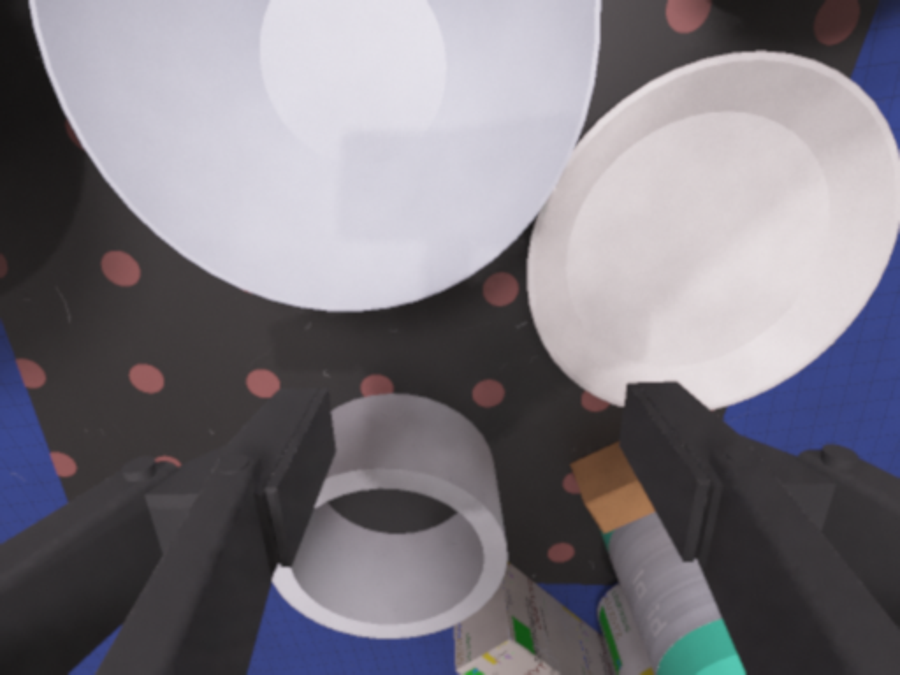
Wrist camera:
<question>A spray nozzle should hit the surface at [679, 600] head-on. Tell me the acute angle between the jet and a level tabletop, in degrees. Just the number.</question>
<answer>0</answer>
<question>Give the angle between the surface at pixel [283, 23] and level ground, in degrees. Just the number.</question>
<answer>0</answer>
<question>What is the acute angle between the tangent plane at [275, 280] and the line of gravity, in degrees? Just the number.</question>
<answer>25</answer>
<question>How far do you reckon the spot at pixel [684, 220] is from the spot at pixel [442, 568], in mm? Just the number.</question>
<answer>180</answer>
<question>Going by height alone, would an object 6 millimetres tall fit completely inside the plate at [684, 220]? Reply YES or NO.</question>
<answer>YES</answer>
